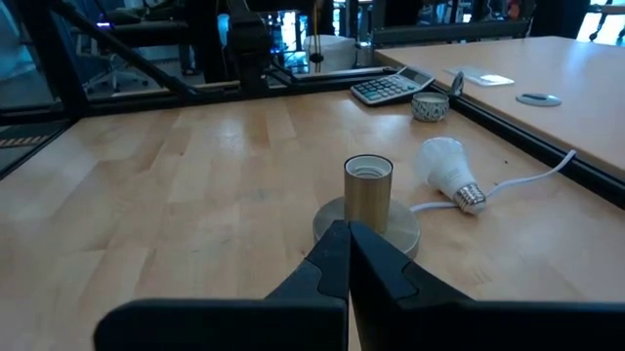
Q1. If the calculator were perfectly sharp in this shot, would any blur on the lightbulb come from it being in front of the focus or behind the focus?
A1. In front of the focus

Q2. If the camera faces along -z, as in OpenGL, which would have the smaller z coordinate, the calculator or the lightbulb?
A2. The calculator

Q3. Would it be wrong to say the lightbulb is in the left half of the picture?
A3. Yes

Q4. Pulling the lightbulb toward the side edge of the photo it's farthest from: left or right?
A4. Left

